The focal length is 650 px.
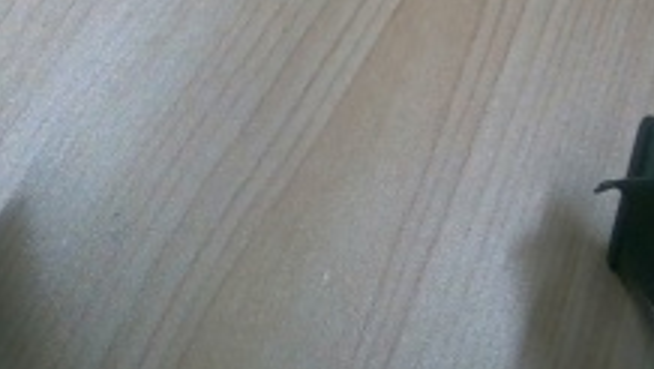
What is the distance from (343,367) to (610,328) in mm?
39

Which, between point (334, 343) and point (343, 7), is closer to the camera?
point (334, 343)

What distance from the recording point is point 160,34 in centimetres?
10.8

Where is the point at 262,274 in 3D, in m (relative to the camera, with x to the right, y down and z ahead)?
(-0.010, 0.013, 0.096)

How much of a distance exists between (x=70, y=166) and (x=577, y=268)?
3.09 inches

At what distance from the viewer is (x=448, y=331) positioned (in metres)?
0.10

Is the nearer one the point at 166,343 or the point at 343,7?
the point at 166,343

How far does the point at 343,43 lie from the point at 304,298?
0.04 meters

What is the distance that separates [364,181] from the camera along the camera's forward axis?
0.339 feet

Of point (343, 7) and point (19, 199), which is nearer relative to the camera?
point (19, 199)

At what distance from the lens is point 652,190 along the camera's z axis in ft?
0.28

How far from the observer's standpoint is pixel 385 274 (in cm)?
9.8

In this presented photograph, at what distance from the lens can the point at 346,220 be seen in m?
0.10

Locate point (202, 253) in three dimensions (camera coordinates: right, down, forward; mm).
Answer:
(-19, 10, 95)

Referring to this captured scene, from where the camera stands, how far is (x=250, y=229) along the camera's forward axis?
98 mm

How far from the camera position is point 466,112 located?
11.0 cm

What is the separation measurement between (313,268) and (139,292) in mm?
26

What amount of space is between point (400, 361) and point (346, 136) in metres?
0.04

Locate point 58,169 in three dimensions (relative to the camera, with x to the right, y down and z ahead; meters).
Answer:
(-0.042, -0.002, 0.097)

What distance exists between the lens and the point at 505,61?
0.12 meters

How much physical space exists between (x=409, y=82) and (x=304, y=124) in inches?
0.77
